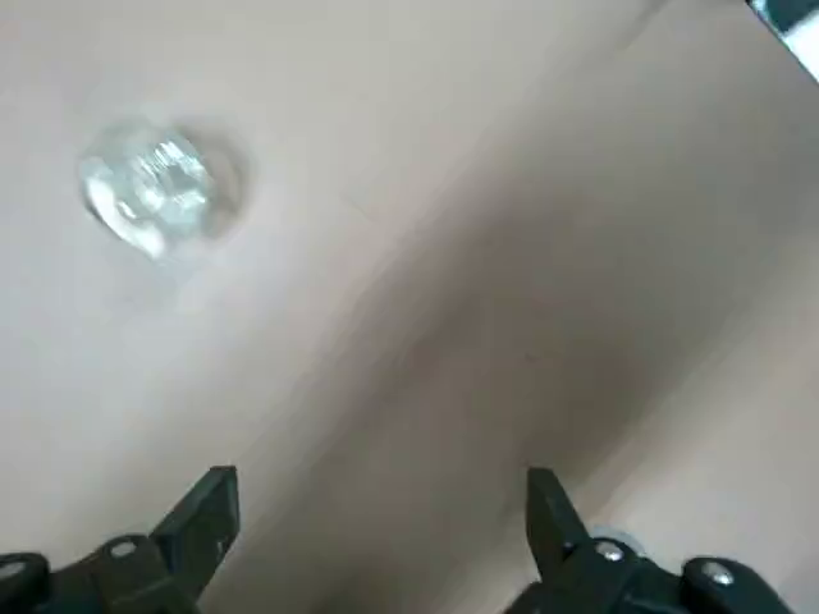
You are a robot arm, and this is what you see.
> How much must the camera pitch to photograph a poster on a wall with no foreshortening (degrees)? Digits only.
78
